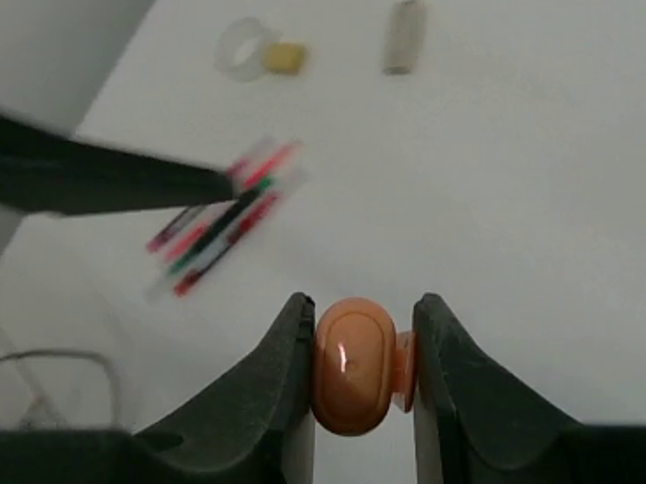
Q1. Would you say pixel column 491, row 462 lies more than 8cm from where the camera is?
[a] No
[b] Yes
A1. a

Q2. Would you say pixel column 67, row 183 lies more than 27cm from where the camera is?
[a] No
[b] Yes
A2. a

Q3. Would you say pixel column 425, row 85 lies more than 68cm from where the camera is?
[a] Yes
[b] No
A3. b

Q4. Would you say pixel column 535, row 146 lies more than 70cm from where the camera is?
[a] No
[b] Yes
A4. a

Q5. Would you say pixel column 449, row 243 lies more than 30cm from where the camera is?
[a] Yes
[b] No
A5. a

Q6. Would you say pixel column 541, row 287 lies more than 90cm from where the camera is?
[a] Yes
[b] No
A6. b

